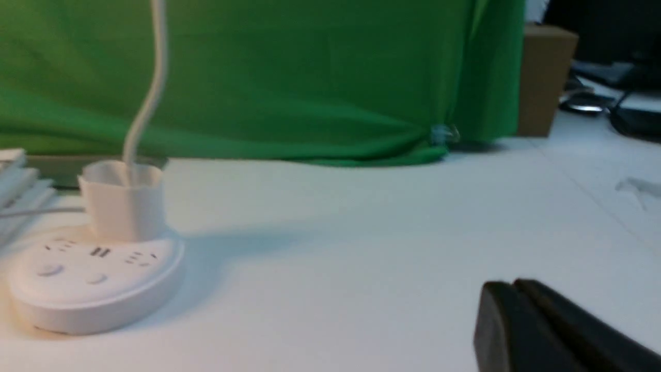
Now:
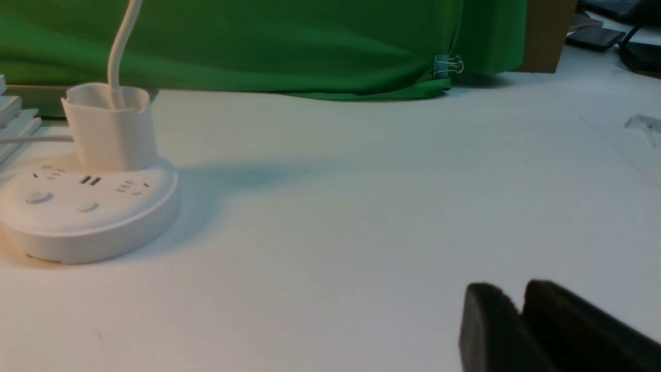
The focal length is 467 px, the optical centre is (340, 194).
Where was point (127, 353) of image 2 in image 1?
out of view
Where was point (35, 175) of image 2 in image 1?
[47, 248]
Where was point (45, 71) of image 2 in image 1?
[61, 142]
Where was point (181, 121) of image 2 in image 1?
[189, 189]
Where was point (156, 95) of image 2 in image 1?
[166, 163]
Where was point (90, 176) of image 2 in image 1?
[100, 248]
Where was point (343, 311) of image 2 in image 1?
out of view
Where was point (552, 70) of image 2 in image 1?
[546, 135]
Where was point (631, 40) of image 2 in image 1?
[622, 105]
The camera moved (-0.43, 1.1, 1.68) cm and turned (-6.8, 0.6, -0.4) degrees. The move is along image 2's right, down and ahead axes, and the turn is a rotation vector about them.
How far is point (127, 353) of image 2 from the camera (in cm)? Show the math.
Match in image 1: out of view, so can't triangulate
Estimated depth ≈ 28.1 cm
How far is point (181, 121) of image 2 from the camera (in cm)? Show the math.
Match in image 1: (189, 189)
Lens distortion: small
With the camera's turn undone = (189, 189) rotated by (6.8, -0.6, 0.4) degrees = (182, 132)
Parallax in y = 132 − 121 = 11 px
Pixels from centre = 132 − 194 = -62 px
Depth = (focal length × move down − pixels from centre × move ahead) / parallax = (467 × 1.1 − (-62) × 1.68) / 11 = (513.7 − (-104.16)) / 11 = 617.86 / 11 = 56.2 cm
